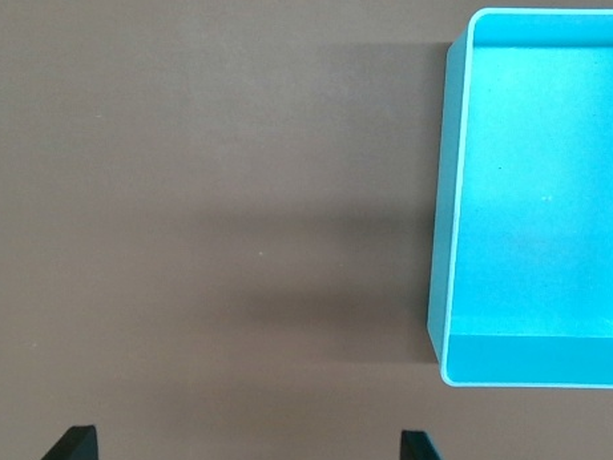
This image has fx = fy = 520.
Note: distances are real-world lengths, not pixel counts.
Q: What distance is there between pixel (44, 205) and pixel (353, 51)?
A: It's about 0.358 m.
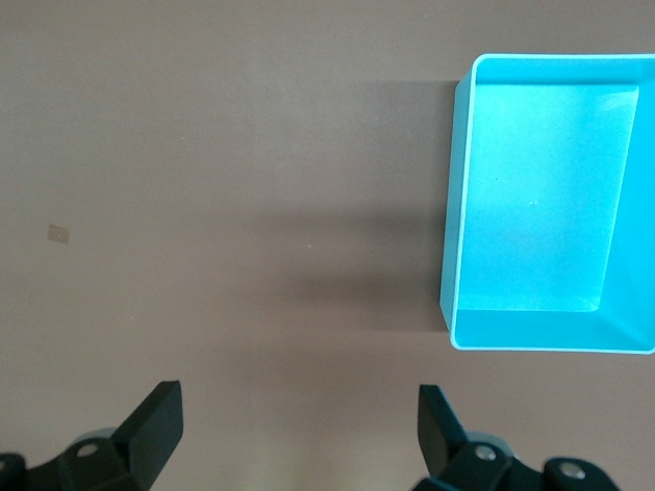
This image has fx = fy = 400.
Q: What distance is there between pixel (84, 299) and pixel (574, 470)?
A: It's about 0.641 m.
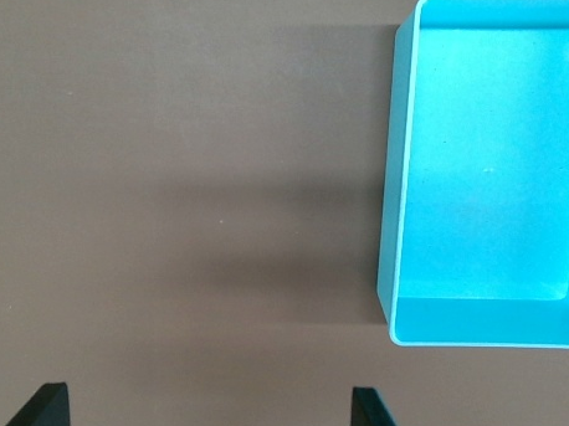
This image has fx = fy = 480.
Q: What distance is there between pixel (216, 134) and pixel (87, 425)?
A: It's about 0.410 m.
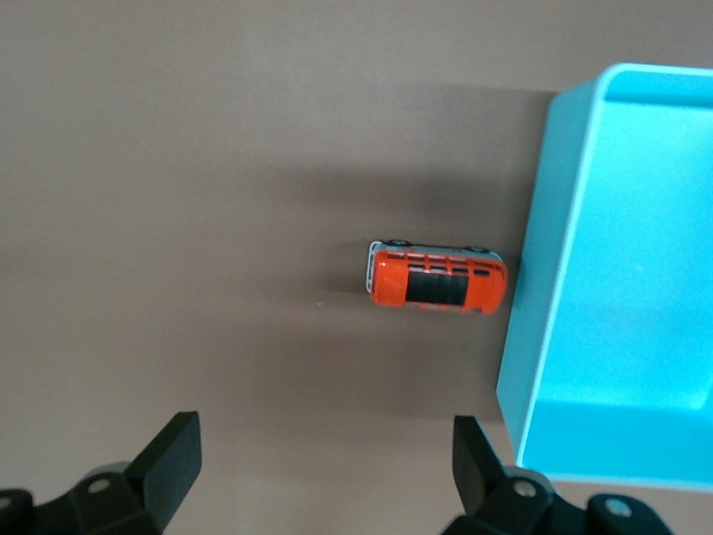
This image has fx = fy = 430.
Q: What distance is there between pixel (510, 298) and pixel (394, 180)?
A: It's about 0.162 m.
